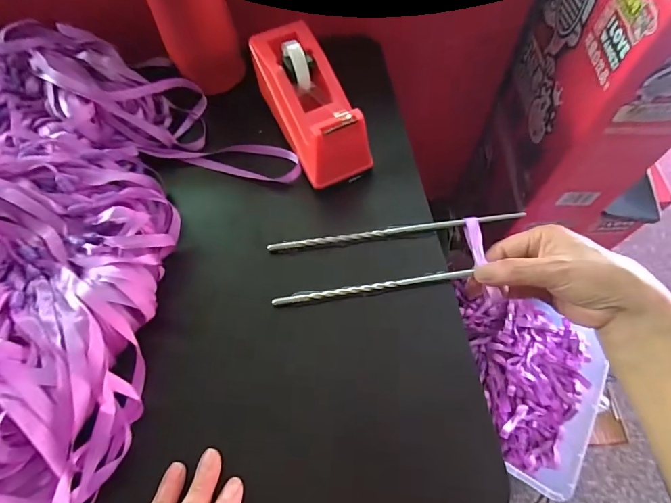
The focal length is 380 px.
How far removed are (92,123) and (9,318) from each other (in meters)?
0.185

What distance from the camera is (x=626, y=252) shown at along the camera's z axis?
1159mm

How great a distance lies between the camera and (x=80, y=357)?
25.3 centimetres

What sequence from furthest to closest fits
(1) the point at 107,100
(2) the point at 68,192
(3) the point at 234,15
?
1. (3) the point at 234,15
2. (1) the point at 107,100
3. (2) the point at 68,192

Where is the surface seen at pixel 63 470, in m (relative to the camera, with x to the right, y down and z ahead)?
(-0.170, 0.136, 0.238)

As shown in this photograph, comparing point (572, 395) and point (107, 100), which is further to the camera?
point (572, 395)

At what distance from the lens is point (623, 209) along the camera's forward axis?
0.550 m

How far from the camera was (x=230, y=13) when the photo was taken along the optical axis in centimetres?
39.9

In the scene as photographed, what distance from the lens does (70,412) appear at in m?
0.243

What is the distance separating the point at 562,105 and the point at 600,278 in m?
0.254

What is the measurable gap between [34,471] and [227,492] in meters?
0.141

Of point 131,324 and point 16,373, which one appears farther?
point 131,324

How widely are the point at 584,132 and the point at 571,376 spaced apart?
42.3 cm

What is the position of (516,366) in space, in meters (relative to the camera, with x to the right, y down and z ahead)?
(0.277, 0.175, 0.585)

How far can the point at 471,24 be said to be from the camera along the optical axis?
502 millimetres

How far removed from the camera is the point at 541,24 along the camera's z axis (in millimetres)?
481

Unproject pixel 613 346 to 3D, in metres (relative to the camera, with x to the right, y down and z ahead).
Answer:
(0.208, 0.071, 0.286)

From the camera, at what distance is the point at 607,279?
0.879 ft

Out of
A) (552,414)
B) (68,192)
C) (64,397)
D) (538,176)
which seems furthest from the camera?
(552,414)

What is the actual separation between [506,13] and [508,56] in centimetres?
5.6

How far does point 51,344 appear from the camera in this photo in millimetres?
256

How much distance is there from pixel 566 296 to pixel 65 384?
0.351 meters

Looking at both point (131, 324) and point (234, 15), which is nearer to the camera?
point (131, 324)
